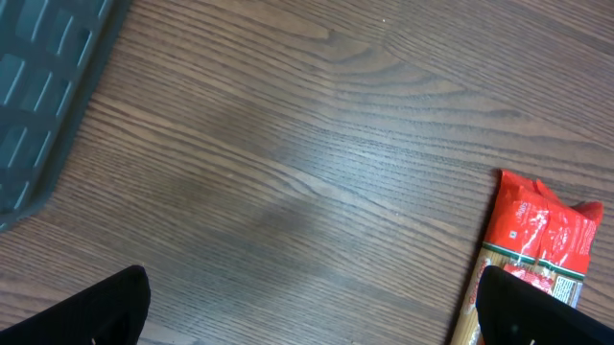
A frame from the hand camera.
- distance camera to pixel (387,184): 10.6 inches.
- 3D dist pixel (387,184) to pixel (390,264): 2.8 inches.
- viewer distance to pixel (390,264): 10.6 inches.
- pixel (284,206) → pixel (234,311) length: 3.9 inches.
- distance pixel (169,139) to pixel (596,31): 15.6 inches.
